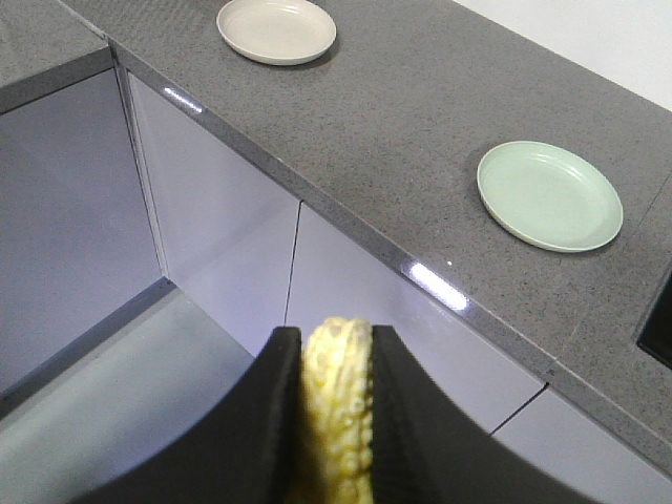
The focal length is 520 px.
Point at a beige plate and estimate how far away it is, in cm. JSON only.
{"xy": [275, 29], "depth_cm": 87.4}
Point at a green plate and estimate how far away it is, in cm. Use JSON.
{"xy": [548, 193], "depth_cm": 72.5}
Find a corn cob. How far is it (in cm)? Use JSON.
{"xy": [338, 411], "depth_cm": 10.2}
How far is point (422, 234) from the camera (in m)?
0.655
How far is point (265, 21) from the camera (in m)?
0.883
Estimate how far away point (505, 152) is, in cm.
74.3
